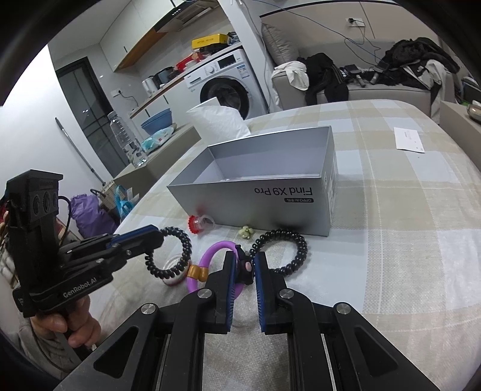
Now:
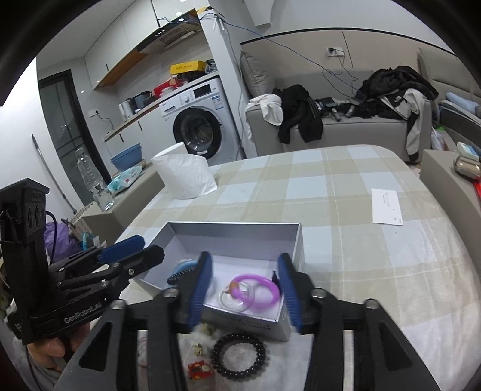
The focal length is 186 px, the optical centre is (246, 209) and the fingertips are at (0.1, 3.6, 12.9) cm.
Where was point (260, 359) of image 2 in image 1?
[301, 252]
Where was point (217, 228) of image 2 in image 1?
[253, 143]
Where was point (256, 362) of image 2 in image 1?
[298, 256]
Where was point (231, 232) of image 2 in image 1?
[267, 145]
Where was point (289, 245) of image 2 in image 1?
[320, 150]
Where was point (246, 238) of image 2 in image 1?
[282, 148]
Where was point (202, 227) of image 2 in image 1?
[239, 144]
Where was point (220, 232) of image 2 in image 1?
[256, 147]
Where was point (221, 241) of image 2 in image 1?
[257, 156]
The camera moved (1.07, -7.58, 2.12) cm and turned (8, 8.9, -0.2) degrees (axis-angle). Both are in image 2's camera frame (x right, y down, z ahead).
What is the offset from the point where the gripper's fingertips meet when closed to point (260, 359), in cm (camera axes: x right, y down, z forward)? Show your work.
Match in image 1: (301, 252)
Lens distortion: too large to triangulate
Depth by eye ≈ 12.3 cm
Right of the camera ≈ 1.2 cm
Down from the camera ≈ 13.2 cm
Offset = (right, down, depth) - fingertips = (1.2, 13.2, 12.3) - (0.1, 3.6, 12.9) = (1.1, 9.6, -0.6) cm
Would closing now pinch that exact spot? no
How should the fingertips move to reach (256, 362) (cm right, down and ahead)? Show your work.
Match in image 1: (298, 256)
Lens distortion: too large to triangulate
Depth by eye ≈ 12.1 cm
Right of the camera ≈ 0.9 cm
Down from the camera ≈ 13.4 cm
Offset = (right, down, depth) - fingertips = (0.9, 13.4, 12.1) - (0.1, 3.6, 12.9) = (0.8, 9.8, -0.8) cm
Would closing now pinch that exact spot? no
